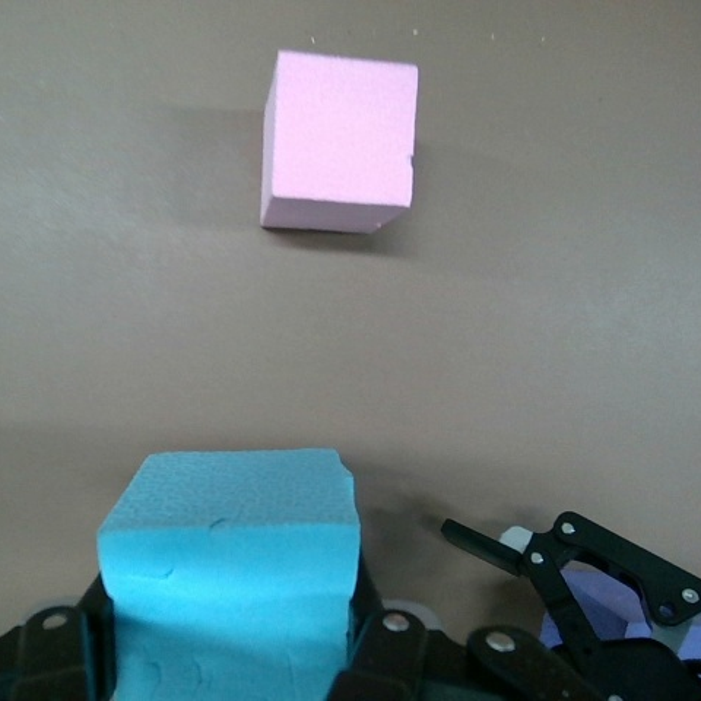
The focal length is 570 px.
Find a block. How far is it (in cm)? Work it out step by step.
Pixel: (338, 145)
Opposite edges: (334, 229), (343, 57)
Size in the image = √((343 - 334)² + (229 - 57)²) = 172 px
Physical size ≈ 7.5 cm
Depth = focal length · physical size / size in the image = 570 · 7.5 / 172 = 24.9 cm
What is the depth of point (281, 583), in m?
0.12
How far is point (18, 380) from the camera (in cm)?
28.1
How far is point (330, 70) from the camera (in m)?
0.23
